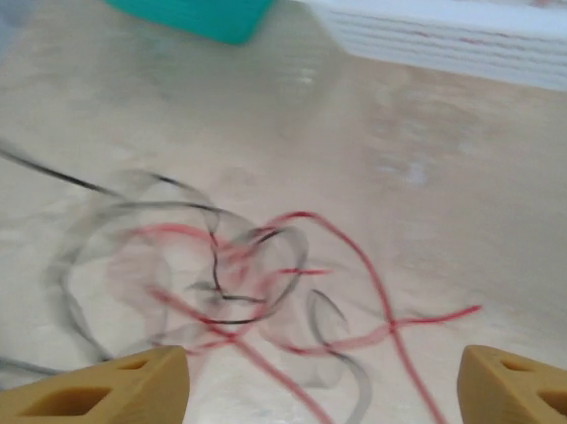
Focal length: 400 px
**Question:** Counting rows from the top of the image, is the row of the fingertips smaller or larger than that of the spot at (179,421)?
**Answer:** Smaller.

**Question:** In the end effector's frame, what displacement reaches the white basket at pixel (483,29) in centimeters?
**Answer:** Right by 8.5 cm, then up by 6.9 cm, then forward by 17.1 cm.

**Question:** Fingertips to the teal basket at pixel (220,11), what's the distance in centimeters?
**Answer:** 33.2 cm.

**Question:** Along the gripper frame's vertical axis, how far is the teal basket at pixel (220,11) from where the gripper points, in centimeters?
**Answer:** Up by 8.1 cm.

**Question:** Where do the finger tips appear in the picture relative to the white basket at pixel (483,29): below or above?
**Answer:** Below.

